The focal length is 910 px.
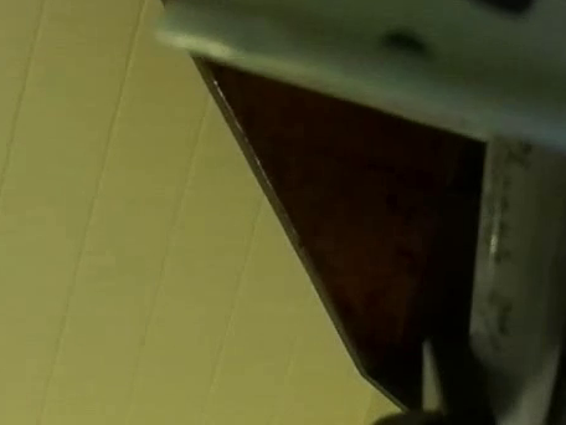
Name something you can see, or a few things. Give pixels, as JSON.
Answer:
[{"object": "slim pale grey marker", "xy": [534, 255]}]

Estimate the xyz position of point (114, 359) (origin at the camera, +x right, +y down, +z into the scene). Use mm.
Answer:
(-162, 143, 890)

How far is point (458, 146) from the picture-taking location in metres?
0.485

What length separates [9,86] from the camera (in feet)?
2.649

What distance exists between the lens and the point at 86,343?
0.878 m

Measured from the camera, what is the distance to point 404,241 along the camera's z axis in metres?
0.494

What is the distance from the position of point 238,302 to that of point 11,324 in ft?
0.707

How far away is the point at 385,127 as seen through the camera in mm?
480

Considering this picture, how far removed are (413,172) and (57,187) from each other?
0.445 meters

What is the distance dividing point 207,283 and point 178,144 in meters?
0.141

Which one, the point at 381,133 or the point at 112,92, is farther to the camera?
the point at 112,92

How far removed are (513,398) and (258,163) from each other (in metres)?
0.335

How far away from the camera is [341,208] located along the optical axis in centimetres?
48.5

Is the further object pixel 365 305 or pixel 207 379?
pixel 207 379

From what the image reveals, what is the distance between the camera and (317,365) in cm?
96.8

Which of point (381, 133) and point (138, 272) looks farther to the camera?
point (138, 272)

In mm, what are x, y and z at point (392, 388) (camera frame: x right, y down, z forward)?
(59, 94, 480)

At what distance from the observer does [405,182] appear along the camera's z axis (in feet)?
1.599
